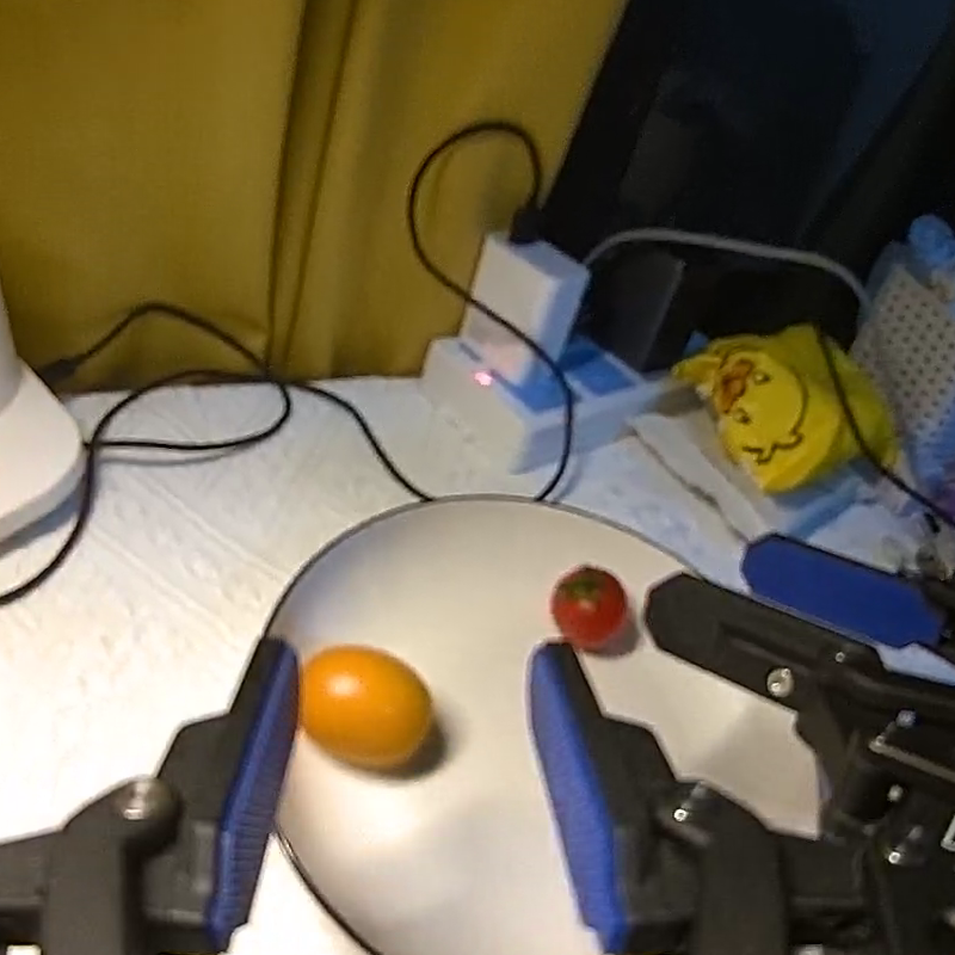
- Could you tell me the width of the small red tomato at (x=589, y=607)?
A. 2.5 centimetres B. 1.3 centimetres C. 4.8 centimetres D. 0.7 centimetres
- A
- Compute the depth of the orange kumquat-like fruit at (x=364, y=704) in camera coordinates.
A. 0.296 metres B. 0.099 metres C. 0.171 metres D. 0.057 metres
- C
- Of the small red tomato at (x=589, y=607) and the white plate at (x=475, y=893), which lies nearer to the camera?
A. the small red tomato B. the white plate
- B
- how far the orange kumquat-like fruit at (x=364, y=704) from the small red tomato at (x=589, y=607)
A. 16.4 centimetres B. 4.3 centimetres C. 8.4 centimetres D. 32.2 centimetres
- C
